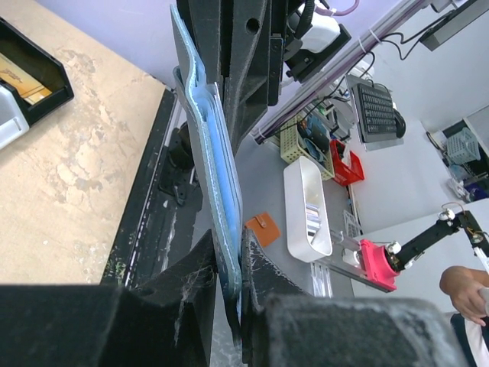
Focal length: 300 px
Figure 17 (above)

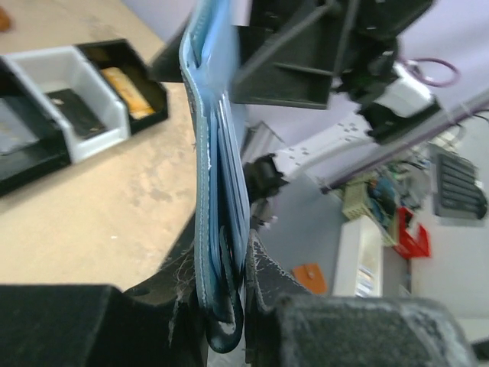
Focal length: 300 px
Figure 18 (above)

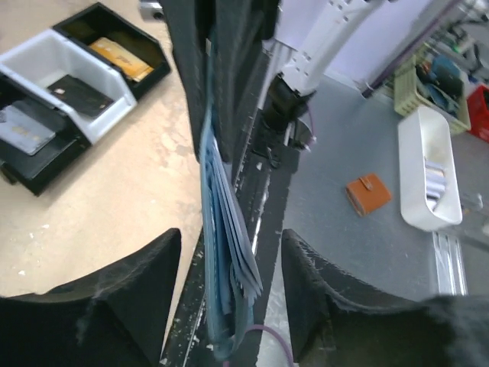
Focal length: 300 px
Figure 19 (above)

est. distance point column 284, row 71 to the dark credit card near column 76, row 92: 39.5 centimeters.
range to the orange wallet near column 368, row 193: 67.9 centimeters.
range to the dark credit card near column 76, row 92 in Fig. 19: 55.8 centimeters.
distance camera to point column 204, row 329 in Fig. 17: 7.7 centimeters.
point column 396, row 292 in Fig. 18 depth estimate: 269.4 centimeters.
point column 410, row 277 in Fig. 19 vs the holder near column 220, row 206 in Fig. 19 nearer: The holder near column 220, row 206 in Fig. 19.
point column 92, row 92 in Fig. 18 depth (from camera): 55.9 centimeters.
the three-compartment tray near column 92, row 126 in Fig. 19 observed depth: 50.4 centimeters.
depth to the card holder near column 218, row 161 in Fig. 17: 10.0 centimeters.
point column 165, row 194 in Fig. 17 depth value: 64.8 centimeters.
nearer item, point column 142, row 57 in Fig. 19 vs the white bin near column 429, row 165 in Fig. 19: Point column 142, row 57 in Fig. 19.
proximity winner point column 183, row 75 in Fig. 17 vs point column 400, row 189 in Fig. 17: Point column 183, row 75 in Fig. 17.
